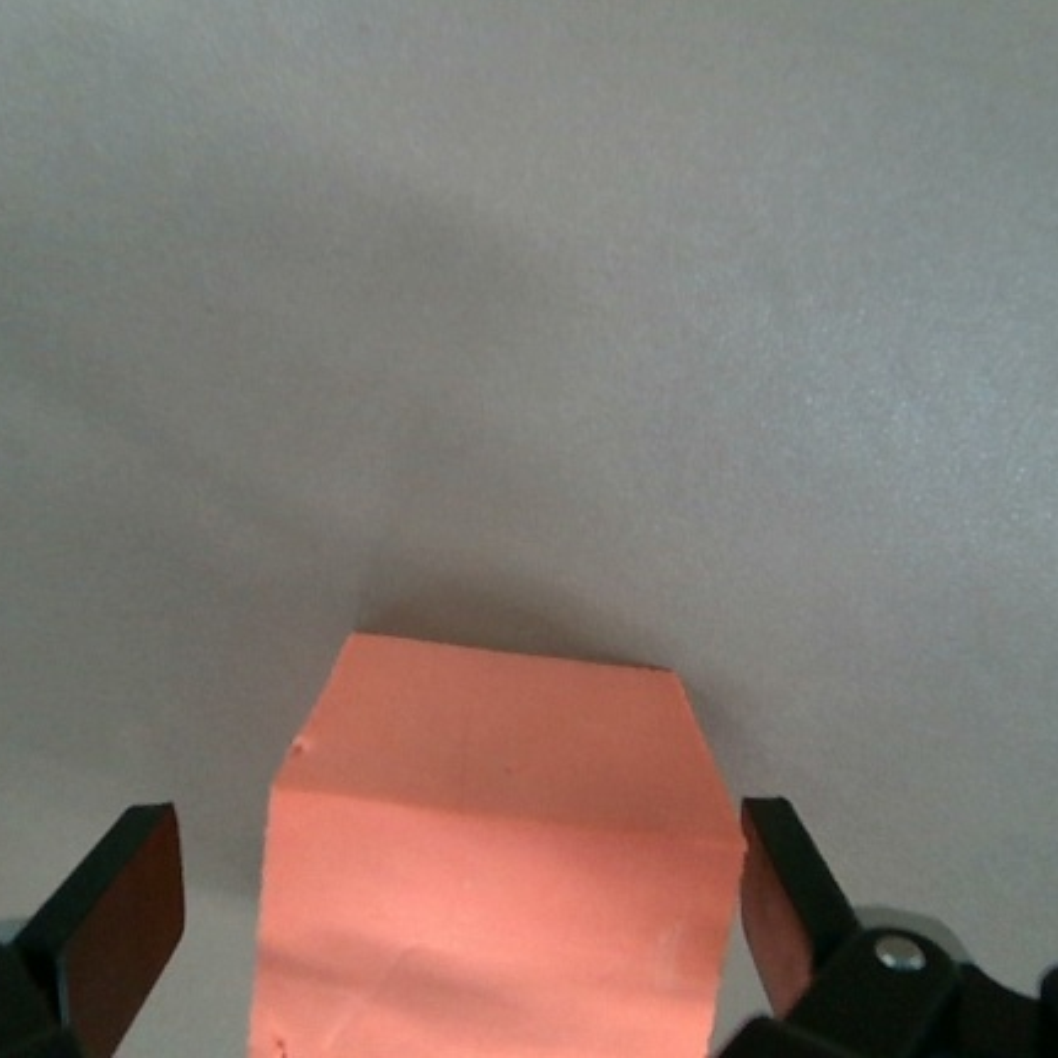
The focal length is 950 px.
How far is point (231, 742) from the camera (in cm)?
18.2
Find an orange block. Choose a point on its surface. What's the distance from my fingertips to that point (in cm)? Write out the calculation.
Where the fingertips would meet: pixel (461, 818), depth ≈ 16.4 cm
Orange block: pixel (504, 862), depth ≈ 12.3 cm
Ahead = object depth − fingertip depth = 12.3 − 16.4 = -4.1 cm
Right of the fingertips ≈ 0.8 cm
Down from the fingertips ≈ -0.9 cm
Total distance = √(ahead² + right² + down²) = √((-4.1)² + 0.8² + (-0.9)²) = 4.3 cm
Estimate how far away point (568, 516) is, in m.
0.174
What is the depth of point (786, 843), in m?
0.134
